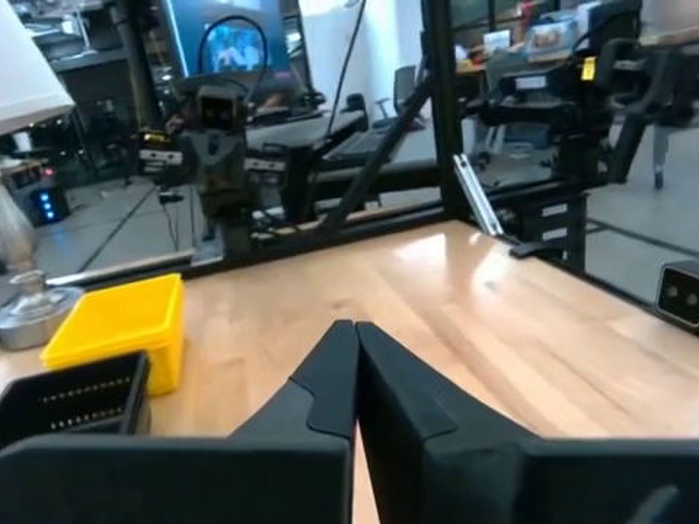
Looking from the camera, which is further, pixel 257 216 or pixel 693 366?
pixel 257 216

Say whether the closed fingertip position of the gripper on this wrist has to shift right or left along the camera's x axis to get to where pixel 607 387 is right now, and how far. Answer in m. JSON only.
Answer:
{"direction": "right", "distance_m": 0.192}

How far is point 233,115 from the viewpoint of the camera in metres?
0.573

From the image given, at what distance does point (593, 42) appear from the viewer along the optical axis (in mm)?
789

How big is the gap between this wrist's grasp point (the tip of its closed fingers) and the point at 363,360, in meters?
0.023

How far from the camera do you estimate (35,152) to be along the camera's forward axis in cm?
494.9

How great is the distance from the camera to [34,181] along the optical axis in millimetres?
5014

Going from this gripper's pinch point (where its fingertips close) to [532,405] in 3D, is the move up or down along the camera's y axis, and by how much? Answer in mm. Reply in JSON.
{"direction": "down", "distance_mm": 87}

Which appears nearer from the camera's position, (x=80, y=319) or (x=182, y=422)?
(x=182, y=422)

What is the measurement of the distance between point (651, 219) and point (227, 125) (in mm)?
3542

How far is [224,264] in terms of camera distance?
0.743 m

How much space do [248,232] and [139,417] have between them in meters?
0.466

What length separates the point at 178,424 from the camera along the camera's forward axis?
15.46 inches

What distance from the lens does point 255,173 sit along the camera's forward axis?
589mm

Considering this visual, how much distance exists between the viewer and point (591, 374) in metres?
0.386

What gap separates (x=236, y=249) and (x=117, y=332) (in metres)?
0.268

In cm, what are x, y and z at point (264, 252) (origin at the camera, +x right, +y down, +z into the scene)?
(-13.9, -1.5, 75.3)

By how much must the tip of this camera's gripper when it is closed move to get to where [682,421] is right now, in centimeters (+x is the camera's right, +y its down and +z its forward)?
(21.9, 8.5, 21.9)

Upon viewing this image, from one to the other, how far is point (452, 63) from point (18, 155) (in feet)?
18.746

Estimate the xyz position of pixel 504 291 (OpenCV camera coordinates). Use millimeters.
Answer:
(170, 33, 539)

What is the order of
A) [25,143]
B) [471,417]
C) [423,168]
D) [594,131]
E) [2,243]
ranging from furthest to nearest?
[25,143], [423,168], [594,131], [2,243], [471,417]

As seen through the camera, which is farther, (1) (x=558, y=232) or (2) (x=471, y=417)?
(1) (x=558, y=232)

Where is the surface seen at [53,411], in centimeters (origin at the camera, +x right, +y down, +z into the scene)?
(-24.8, 12.5, 37.1)

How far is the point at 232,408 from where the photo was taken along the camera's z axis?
0.406 m

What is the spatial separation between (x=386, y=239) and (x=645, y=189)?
3940 mm

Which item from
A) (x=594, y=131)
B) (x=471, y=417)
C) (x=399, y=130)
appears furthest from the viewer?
(x=594, y=131)

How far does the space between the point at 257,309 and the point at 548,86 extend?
2.190 feet
